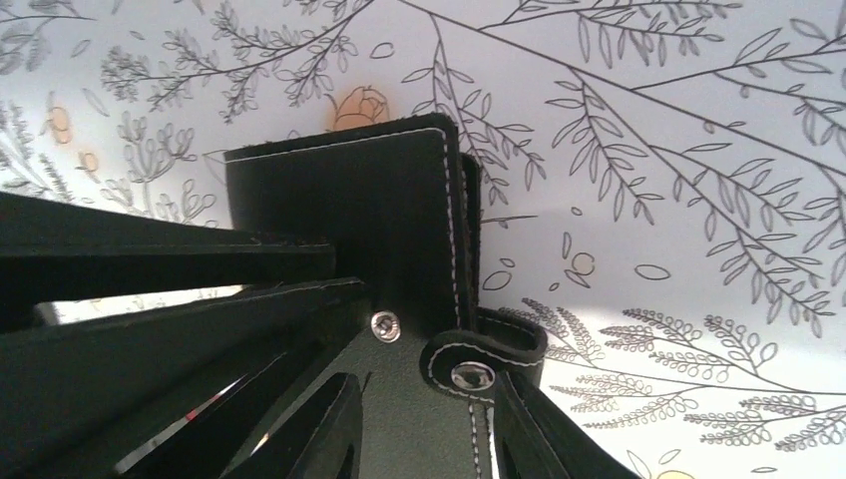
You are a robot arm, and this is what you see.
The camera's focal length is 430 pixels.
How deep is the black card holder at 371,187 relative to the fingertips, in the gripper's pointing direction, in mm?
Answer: 31 mm in the pointing direction.
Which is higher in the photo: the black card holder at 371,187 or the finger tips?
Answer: The black card holder at 371,187 is higher in the photo.
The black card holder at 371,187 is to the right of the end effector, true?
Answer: no
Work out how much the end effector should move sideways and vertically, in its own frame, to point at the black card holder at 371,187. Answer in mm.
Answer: Shift 16 mm to the left and 38 mm up.
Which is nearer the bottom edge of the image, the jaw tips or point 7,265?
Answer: The jaw tips are nearer the bottom of the image than point 7,265.
